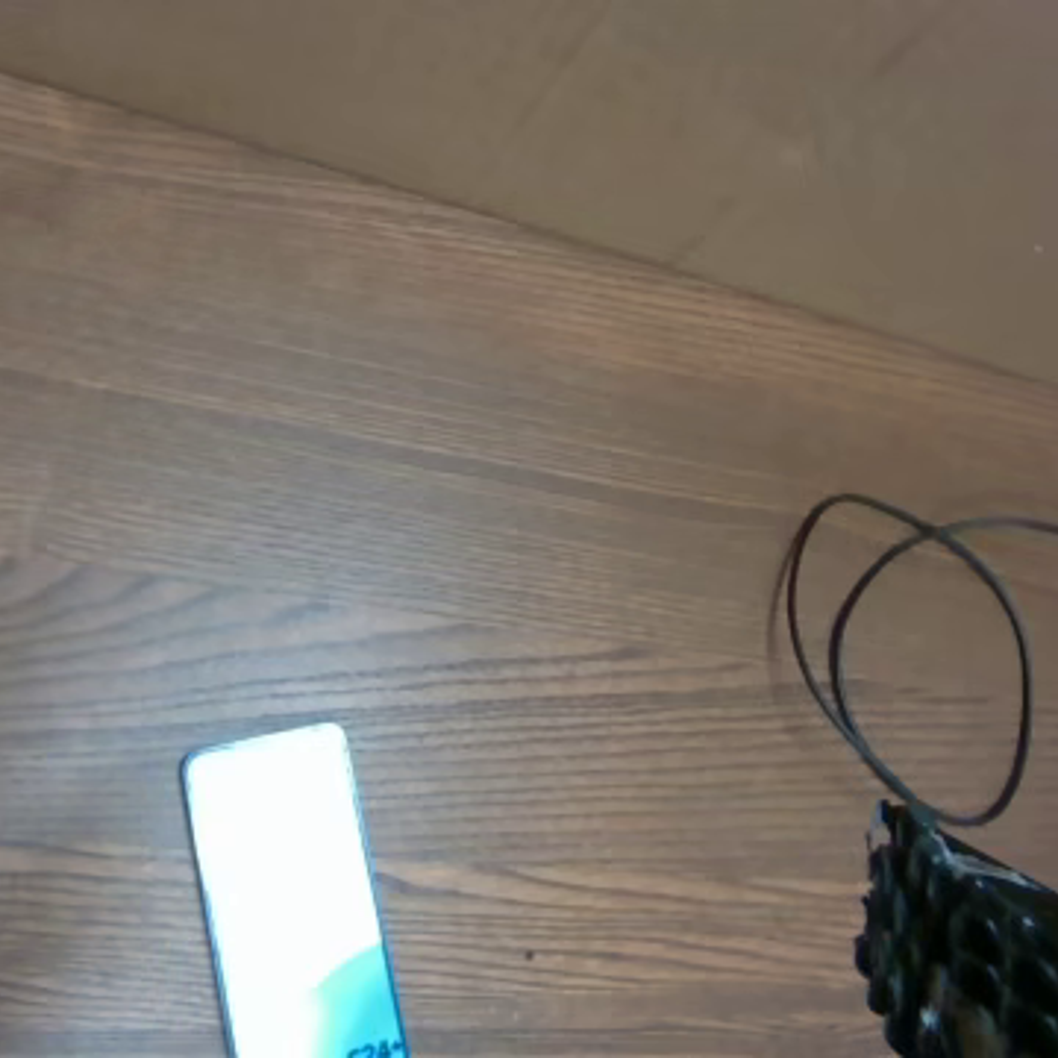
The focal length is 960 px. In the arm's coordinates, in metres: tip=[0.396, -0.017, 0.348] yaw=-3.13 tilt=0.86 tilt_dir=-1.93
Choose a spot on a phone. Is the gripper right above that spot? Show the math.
Phone: at (277, 821)
Spot straight below the gripper: (99, 852)
Error right in the image ≈ 0.075 m
Error up in the image ≈ 0.014 m
Image right, in the arm's axes = (cos(yaw), sin(yaw)) = (cos(-3.13), sin(-3.13)) = (-1.000, -0.012)
Image up, in the arm's axes = (-sin(yaw), cos(yaw)) = (0.012, -1.000)
Move = error right × image right + error up × image up = 0.075 × (-1.000, -0.012) + 0.014 × (0.012, -1.000) = (-0.075, -0.015) m
New position = tip + move = (0.396, -0.017) + (-0.075, -0.015) = (0.321, -0.032) m
Distance to move = √((-0.075)² + (-0.015)²) = 0.076 m
Lined up (within 0.02 m)? 0.076 ≥ 0.02, so no
